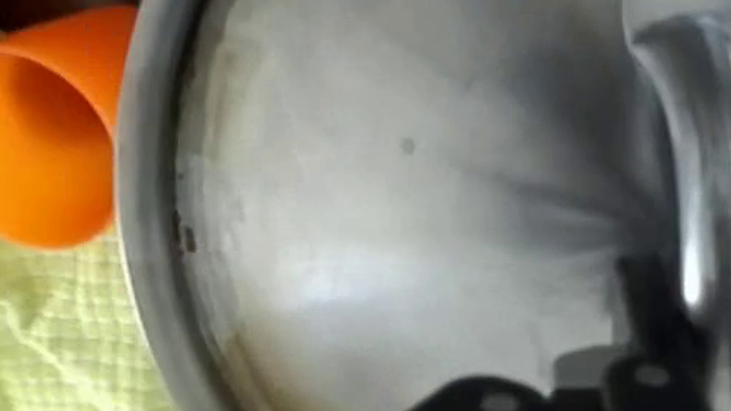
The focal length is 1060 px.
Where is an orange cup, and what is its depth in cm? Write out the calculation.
Location: (19, 148)
Edges: (7, 241), (31, 26)
Size in the image = √((31 - 7)² + (241 - 26)²) = 216 px
True size ≈ 8.1 cm
Depth = focal length × true size / size in the image = 1060 × 8.1 / 216 = 39.8 cm
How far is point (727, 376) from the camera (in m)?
0.157
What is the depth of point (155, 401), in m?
0.506
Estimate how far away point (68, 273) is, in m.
0.482
